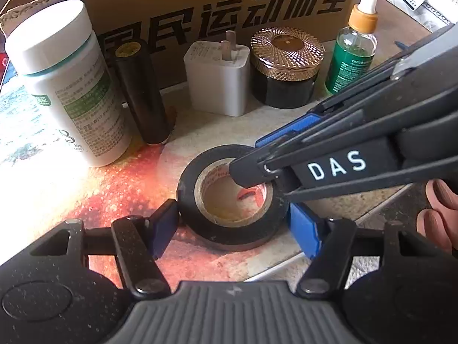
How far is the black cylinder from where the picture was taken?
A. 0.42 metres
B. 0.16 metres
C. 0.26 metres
B
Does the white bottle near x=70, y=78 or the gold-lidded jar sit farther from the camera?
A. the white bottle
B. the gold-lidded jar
B
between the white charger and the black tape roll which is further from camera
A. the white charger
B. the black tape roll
A
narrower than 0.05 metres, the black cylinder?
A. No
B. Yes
B
